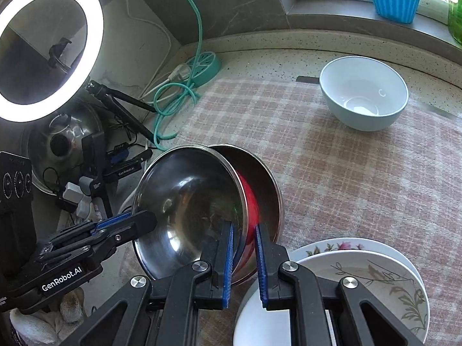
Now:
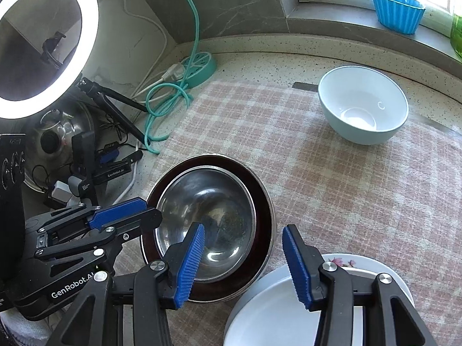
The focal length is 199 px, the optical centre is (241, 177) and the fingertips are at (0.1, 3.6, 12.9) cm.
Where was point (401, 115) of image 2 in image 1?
[401, 100]
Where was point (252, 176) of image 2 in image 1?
[258, 163]
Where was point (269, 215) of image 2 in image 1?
[276, 203]
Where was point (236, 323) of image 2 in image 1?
[246, 313]
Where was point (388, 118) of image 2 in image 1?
[389, 104]
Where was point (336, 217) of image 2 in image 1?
[344, 202]
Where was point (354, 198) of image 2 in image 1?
[360, 183]
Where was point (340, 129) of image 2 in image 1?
[343, 117]
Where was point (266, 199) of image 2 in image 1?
[275, 188]
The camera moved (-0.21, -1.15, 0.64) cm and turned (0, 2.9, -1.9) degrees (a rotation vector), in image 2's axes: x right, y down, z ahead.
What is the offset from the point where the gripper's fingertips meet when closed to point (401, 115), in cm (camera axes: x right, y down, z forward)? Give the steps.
In image 1: (401, 100)
Lens distortion: too large to triangulate
Depth ≈ 15.6 cm
Right of the camera ≈ 17.3 cm
Down from the camera ≈ -6.8 cm
Offset = (right, down, depth) - fingertips = (17.3, -6.8, 15.6) - (0.1, 3.6, 12.9) = (17.2, -10.4, 2.7) cm
Between the fingers? no
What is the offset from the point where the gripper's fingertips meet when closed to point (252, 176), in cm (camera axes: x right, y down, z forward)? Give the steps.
In image 1: (258, 163)
Lens distortion: small
Corrected for the turn = (258, 163) rotated by (0, -2.9, 1.9) degrees = (248, 163)
Disparity in y = 163 - 176 = -13 px
Pixels from centre = 163 - 177 = -14 px
Depth = (focal length × move down - pixels from centre × move ahead) / disparity = (199 × (-1.15) - (-14) × 0.64) / (-13) = (-228.85 - (-8.96)) / (-13) = -219.89 / (-13) = 16.9 cm
Right of the camera = (x - centre x) × depth / focal length = (252 - 241) × 16.9 / 199 = 0.9 cm
Down from the camera = (y - centre y) × depth / focal length = (176 - 177) × 16.9 / 199 = -0.1 cm
Offset = (right, down, depth) - fingertips = (0.9, -0.1, 16.9) - (0.1, 3.6, 12.9) = (0.8, -3.7, 4.0) cm
Between the fingers? no
